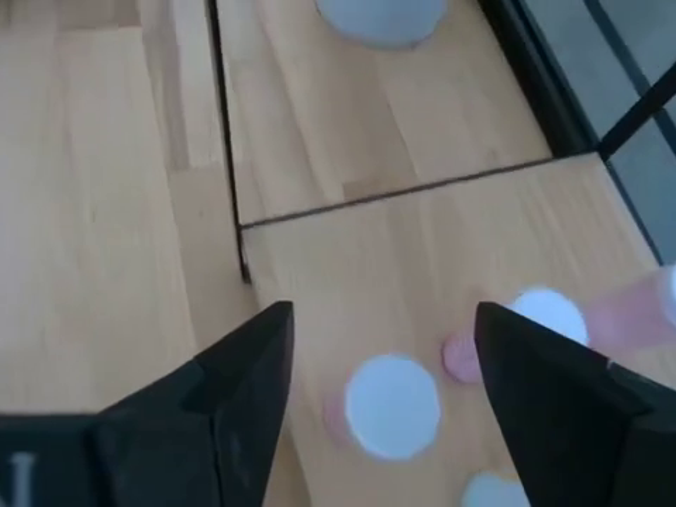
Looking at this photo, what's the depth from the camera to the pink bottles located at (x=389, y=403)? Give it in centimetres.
It's 12.1 cm away.

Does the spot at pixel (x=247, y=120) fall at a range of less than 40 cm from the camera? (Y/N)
Y

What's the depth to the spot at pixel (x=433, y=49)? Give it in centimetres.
About 31.8 cm.

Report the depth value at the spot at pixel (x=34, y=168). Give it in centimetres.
About 24.3 cm.

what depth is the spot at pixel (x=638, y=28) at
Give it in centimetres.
Approximately 174.7 cm.

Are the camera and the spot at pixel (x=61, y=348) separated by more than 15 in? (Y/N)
N

